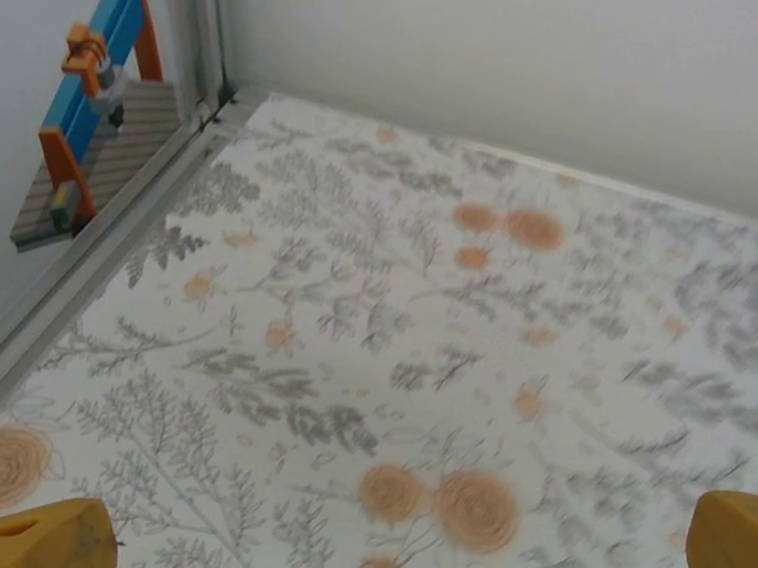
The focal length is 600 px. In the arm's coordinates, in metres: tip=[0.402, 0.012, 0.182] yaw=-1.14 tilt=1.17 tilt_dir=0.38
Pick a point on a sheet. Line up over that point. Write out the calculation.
Sheet: pixel (405, 399)
Spot straight below the gripper: below the image
Error right in the image ≈ 0.025 m
Error up in the image ≈ 0.134 m
Image right, in the arm's axes = (cos(yaw), sin(yaw)) = (cos(-1.14), sin(-1.14)) = (0.418, -0.909)
Image up, in the arm's axes = (-sin(yaw), cos(yaw)) = (0.909, 0.418)
Move = error right · image right + error up · image up = 0.025 · (0.418, -0.909) + 0.134 · (0.909, 0.418) = (0.132, 0.033) m
Goal = tip + move = (0.402, 0.012) + (0.132, 0.033) = (0.534, 0.045) m
Distance to move = √(0.132² + 0.033²) = 0.136 m
Lined up to begin with (within 0.02 m)? 0.136 ≥ 0.02, so no
